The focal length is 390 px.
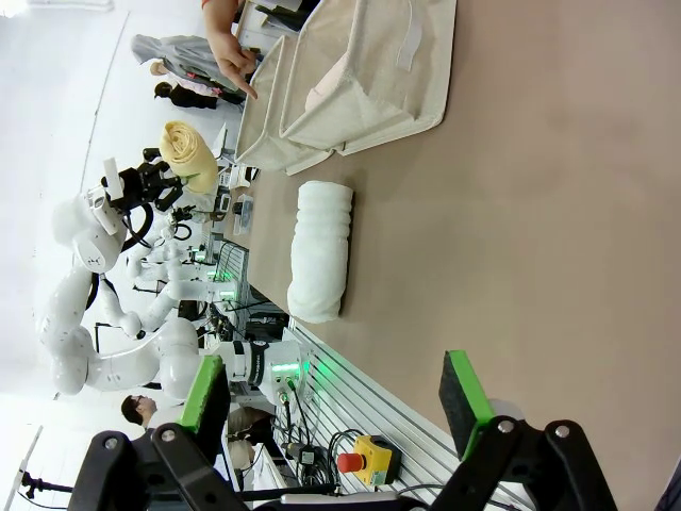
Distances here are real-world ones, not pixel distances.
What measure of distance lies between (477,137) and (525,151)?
68 millimetres

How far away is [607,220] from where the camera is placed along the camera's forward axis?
23.4 centimetres

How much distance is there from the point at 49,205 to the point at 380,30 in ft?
17.52

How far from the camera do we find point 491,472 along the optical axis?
0.250 feet

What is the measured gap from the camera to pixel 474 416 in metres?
0.10

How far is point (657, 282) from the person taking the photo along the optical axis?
0.637ft

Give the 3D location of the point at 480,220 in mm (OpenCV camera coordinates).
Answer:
(132, -42, 353)

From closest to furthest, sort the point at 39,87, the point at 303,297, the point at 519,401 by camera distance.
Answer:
the point at 519,401 < the point at 303,297 < the point at 39,87

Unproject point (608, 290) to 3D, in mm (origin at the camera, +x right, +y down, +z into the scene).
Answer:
(188, 18, 229)

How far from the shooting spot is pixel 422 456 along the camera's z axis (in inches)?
22.87

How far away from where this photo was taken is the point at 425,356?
40.3 centimetres

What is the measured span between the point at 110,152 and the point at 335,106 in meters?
5.28

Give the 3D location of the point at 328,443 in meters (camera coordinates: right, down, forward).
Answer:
(-0.036, 0.444, 0.891)

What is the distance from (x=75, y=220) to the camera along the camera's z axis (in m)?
0.64

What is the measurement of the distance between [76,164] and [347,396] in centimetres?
517.3

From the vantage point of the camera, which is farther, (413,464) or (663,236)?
(413,464)

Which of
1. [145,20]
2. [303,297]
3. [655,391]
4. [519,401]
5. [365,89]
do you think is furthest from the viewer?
[145,20]

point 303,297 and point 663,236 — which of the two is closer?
point 663,236

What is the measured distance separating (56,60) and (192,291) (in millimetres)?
4890

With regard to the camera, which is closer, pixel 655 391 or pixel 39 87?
pixel 655 391

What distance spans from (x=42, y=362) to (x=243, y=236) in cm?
400.1

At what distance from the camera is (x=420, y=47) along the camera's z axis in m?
0.40

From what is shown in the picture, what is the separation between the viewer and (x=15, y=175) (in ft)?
12.15
